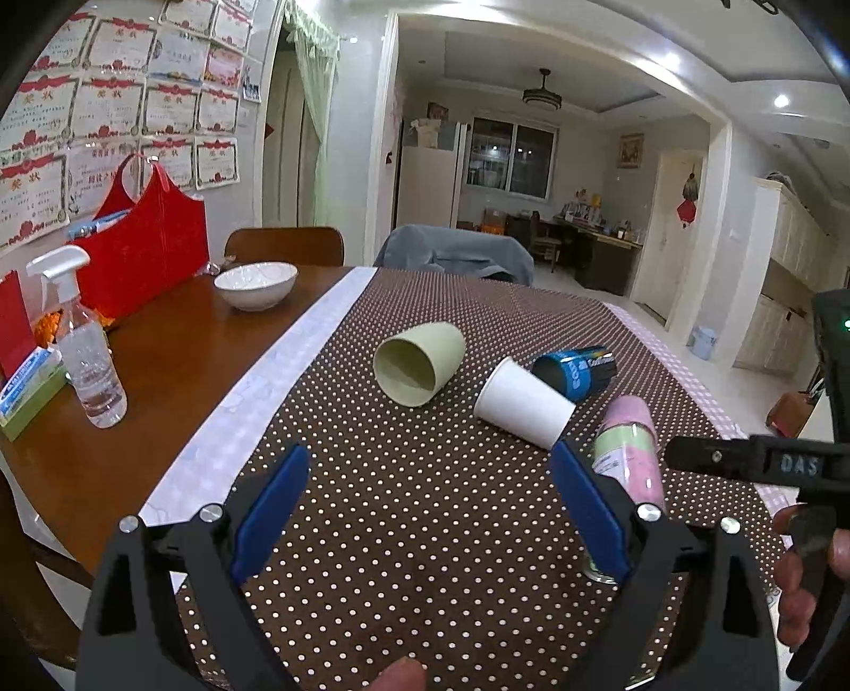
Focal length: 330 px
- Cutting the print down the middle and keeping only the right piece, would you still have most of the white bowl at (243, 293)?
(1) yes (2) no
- (2) no
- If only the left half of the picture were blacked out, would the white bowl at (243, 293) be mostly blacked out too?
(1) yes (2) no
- (1) yes
